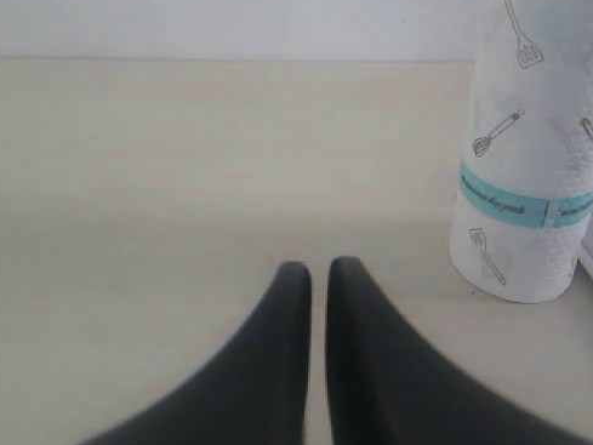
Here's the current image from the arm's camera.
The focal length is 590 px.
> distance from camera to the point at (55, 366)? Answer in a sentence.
The point at (55, 366) has a depth from the camera of 32.4 centimeters.
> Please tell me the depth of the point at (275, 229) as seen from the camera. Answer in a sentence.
From where the picture was taken, the point at (275, 229) is about 41.3 centimeters away.
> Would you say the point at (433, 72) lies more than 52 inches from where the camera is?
No.
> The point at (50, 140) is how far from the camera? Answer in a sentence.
The range from the camera to the point at (50, 140) is 51.0 centimeters.
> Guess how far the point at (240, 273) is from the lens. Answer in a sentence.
The camera is separated from the point at (240, 273) by 37.9 centimeters.
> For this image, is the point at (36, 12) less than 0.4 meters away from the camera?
No.
